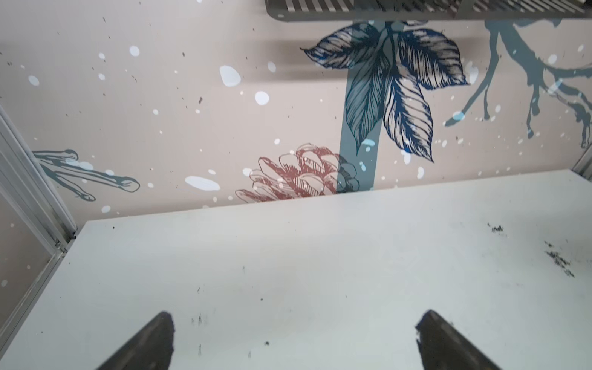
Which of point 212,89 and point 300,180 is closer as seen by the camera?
point 212,89

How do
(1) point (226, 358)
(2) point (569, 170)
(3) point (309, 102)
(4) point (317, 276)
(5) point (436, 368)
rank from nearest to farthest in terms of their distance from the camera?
(5) point (436, 368) → (1) point (226, 358) → (4) point (317, 276) → (3) point (309, 102) → (2) point (569, 170)

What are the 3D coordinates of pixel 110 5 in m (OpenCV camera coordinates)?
(-0.244, -0.221, 0.326)

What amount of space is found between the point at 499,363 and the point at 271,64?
1.612 ft

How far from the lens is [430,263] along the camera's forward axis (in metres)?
0.427

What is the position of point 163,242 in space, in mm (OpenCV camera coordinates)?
(-234, 95, 449)

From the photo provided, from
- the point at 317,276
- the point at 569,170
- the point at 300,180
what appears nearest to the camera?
the point at 317,276

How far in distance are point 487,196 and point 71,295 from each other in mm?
780

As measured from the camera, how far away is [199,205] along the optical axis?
52.7 centimetres

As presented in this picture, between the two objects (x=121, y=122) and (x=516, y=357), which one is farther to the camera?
(x=121, y=122)

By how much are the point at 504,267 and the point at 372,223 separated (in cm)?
21.5

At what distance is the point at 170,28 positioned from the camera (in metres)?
0.354

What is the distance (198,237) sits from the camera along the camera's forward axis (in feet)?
1.504

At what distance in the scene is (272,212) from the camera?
0.510 meters

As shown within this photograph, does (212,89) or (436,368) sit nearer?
(436,368)

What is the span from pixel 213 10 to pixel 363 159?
367 mm

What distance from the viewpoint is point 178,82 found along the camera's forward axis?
394mm

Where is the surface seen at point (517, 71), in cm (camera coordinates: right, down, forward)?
(42.7, -20.6, 48.7)

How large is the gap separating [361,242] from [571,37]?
0.524 metres

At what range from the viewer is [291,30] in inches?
15.14

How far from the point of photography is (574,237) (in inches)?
18.70

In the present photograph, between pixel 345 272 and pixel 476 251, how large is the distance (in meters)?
0.237

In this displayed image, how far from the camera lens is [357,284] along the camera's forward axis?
1.299 feet
